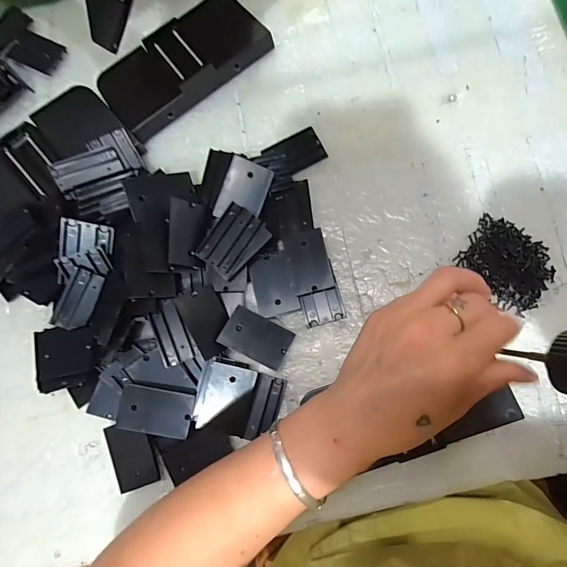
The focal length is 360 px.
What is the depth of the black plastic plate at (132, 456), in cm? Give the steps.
Edge pixels: (111, 426), (130, 492)
Actual size ~ 5.6 cm
Size in pixels = sqrt((130 - 111)**2 + (492 - 426)**2) = 69 px
Depth = focal length * actual size / size in pixels = 360 * 5.6 / 69 = 29.2 cm
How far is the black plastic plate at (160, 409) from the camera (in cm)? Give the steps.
Edge pixels: (118, 405), (191, 419)
Actual size ~ 5.9 cm
Size in pixels = sqrt((191 - 118)**2 + (419 - 405)**2) = 74 px
Depth = focal length * actual size / size in pixels = 360 * 5.9 / 74 = 28.7 cm
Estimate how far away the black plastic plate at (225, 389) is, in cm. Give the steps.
Edge pixels: (220, 357), (196, 429)
Actual size ~ 6.2 cm
Size in pixels = sqrt((220 - 196)**2 + (429 - 357)**2) = 76 px
Depth = focal length * actual size / size in pixels = 360 * 6.2 / 76 = 29.4 cm
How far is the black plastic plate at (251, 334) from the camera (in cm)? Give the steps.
Edge pixels: (226, 322), (286, 354)
Actual size ~ 5.8 cm
Size in pixels = sqrt((286 - 226)**2 + (354 - 322)**2) = 68 px
Depth = focal length * actual size / size in pixels = 360 * 5.8 / 68 = 30.7 cm
